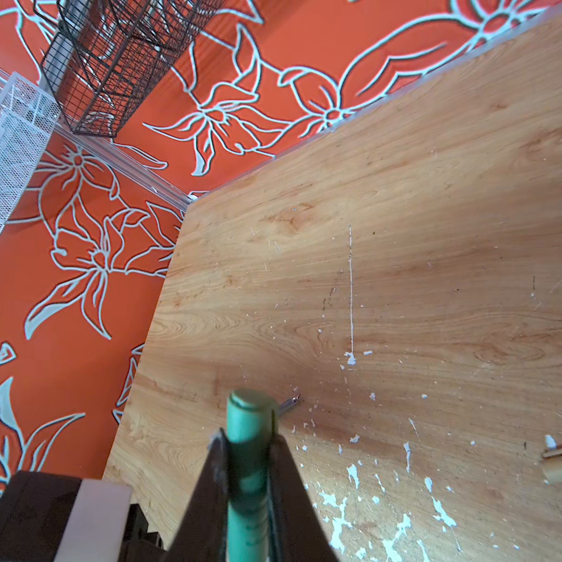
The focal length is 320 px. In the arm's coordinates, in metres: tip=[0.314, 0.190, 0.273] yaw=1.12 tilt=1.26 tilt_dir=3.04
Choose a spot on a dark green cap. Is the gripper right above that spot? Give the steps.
Dark green cap: pixel (248, 423)
Where the gripper would land: (497, 491)
Gap right in the image ≈ 0.011 m (as if seen from straight overhead; perspective puts the point's pixel left of the landing spot)
Gap up in the image ≈ 0.004 m
Image right, in the arm's axes = (cos(yaw), sin(yaw)) = (cos(1.12), sin(1.12)) = (0.436, 0.900)
Image up, in the arm's axes = (-sin(yaw), cos(yaw)) = (-0.900, 0.436)
Move = gap right · image right + gap up · image up = 0.011 · (0.436, 0.900) + 0.004 · (-0.900, 0.436) = (0.001, 0.012) m
New position = tip + move = (0.314, 0.190) + (0.001, 0.012) = (0.315, 0.202) m
Distance to move = √(0.001² + 0.012²) = 0.012 m
Lined up (within 0.02 m)? 0.012 < 0.02, so yes
